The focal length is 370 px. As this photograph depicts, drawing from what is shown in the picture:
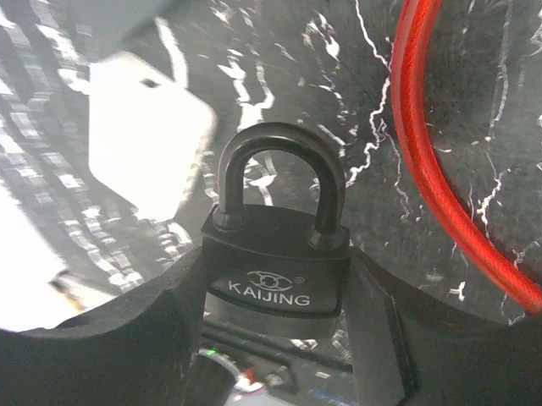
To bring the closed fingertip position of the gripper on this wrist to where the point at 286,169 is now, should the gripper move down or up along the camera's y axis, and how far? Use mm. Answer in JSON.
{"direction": "up", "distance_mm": 39}

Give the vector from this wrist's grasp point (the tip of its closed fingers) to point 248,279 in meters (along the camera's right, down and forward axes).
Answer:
(-0.005, 0.009, -0.016)

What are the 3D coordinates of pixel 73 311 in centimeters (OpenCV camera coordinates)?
(-34.2, 18.9, 64.0)

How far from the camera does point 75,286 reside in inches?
22.91

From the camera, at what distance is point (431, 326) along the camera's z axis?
0.063m

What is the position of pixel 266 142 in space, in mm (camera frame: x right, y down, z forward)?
(-1, -19, 114)

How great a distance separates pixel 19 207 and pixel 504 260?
20.43 inches

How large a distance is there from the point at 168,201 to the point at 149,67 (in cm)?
9.2

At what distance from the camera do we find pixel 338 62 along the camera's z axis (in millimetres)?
169

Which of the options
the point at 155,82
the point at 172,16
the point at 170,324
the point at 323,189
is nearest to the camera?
the point at 170,324

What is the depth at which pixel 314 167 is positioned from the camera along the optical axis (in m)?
0.118

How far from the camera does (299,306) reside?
0.134m

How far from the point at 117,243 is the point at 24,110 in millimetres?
156

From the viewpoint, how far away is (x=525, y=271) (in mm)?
193

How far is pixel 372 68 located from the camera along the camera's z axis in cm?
16.4

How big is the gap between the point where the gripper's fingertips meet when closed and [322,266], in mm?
31

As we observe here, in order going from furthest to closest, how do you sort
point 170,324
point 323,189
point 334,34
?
1. point 334,34
2. point 323,189
3. point 170,324

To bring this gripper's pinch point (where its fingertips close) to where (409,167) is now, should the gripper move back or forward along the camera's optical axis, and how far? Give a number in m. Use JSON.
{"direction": "forward", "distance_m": 0.030}

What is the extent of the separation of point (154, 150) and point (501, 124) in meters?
0.190

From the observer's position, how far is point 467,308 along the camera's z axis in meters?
0.229

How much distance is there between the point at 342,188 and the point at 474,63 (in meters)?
0.079

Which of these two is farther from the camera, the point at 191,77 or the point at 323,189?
the point at 191,77

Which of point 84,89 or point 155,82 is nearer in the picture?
point 155,82

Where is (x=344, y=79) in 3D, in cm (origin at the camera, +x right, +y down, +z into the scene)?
(3.5, -5.8, 17.2)

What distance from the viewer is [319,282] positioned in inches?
5.09

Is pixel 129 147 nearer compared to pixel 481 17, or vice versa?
pixel 481 17

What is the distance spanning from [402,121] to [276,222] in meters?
0.079
